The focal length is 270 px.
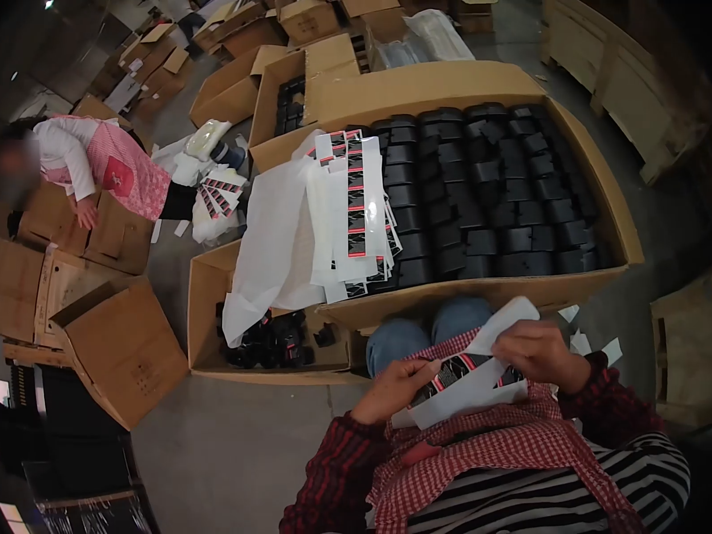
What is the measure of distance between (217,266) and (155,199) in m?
0.450

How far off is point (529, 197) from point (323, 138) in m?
0.516

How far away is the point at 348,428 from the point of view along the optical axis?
0.299 meters

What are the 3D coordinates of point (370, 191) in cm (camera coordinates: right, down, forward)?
(3.3, -16.1, 57.2)

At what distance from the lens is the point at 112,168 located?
0.736 m

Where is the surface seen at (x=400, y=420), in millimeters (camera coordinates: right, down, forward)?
(89, 285, 451)

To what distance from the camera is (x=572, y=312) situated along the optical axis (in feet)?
2.358

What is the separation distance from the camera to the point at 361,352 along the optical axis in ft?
2.226

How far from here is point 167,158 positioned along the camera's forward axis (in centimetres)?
149.7

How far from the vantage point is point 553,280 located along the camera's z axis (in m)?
0.421

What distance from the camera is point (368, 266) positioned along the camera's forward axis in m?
0.525

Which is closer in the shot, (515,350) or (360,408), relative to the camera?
(515,350)

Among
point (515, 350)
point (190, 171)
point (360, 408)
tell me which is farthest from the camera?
point (190, 171)

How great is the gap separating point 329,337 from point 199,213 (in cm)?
74.4

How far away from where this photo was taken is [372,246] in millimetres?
532

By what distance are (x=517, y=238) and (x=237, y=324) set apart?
602mm

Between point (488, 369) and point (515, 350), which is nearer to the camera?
point (515, 350)

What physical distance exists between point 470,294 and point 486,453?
30.4 cm

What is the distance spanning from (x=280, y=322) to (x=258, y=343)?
0.132 m

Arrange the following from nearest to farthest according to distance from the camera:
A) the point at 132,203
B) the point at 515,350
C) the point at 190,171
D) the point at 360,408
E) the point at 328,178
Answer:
the point at 515,350 < the point at 360,408 < the point at 328,178 < the point at 132,203 < the point at 190,171

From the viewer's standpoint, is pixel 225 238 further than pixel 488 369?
Yes

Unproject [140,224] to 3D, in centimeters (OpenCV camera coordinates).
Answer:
(-143.7, -29.6, 140.1)

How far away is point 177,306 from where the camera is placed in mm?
1393
